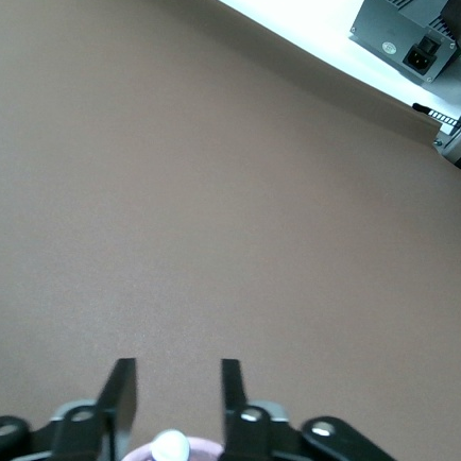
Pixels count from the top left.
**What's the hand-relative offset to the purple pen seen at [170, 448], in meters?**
0.00 metres left, then 0.01 metres down, then 0.02 metres back

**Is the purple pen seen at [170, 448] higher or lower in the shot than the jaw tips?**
lower

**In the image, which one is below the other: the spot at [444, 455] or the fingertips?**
the spot at [444, 455]

